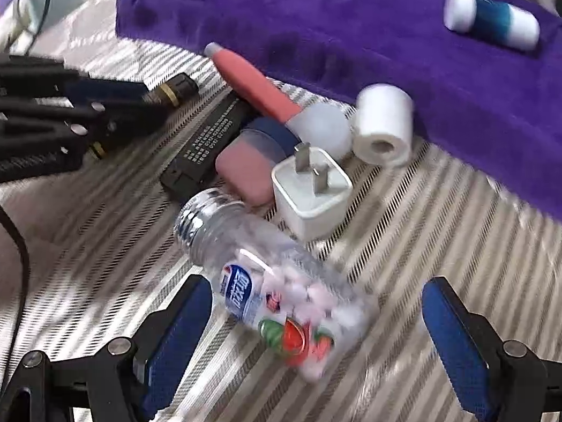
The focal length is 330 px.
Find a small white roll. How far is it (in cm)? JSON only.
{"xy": [383, 131], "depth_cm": 14.6}
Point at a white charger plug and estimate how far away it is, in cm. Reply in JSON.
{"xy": [311, 193], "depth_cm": 12.8}
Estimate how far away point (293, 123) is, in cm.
15.0
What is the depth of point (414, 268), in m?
0.14
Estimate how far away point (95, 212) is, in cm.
15.1
